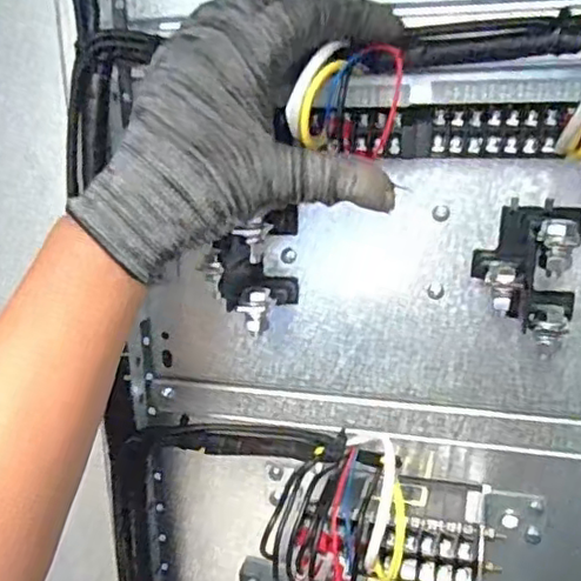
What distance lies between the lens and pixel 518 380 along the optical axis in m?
0.366

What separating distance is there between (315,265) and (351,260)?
0.064 ft

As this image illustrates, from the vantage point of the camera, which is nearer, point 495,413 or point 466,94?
point 466,94

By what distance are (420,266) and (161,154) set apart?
0.151 meters

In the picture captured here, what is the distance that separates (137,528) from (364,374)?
0.174 meters

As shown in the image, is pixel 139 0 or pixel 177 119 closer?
pixel 177 119

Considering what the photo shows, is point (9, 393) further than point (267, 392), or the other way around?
point (267, 392)

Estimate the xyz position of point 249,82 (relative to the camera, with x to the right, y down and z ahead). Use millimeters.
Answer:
(-17, -83, 284)

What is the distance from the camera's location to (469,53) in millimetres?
316

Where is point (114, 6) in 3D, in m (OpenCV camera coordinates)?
(-0.094, -0.149, 0.373)

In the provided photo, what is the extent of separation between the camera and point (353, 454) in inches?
13.84

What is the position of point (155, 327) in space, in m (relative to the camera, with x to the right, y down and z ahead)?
(-0.083, 0.024, 0.417)

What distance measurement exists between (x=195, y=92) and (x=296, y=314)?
147mm

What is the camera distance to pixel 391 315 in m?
0.376

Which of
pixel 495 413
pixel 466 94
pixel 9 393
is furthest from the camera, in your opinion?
pixel 495 413

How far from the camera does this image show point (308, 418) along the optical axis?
15.69 inches

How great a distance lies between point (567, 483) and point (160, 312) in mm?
252

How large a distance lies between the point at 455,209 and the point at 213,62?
0.473ft

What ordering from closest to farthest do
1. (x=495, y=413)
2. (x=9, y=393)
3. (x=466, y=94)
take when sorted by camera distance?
1. (x=9, y=393)
2. (x=466, y=94)
3. (x=495, y=413)

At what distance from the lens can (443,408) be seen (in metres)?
0.380

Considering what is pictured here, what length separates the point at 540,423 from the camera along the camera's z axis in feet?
1.208

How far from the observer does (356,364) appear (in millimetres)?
387

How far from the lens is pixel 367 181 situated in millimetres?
297
